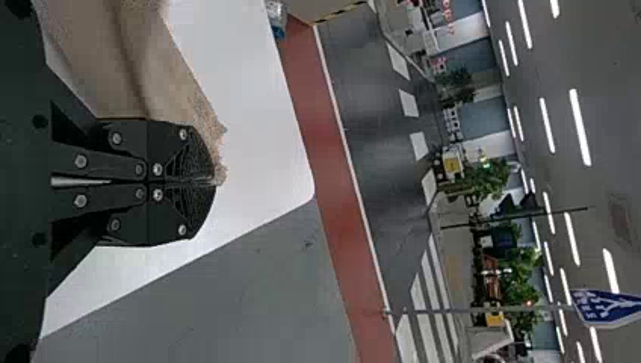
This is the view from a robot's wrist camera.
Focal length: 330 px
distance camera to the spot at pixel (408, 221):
4.92 m
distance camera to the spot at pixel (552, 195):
8.67 m
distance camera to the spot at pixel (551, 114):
6.93 m
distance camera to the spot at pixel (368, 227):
3.36 m
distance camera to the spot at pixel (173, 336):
1.22 m
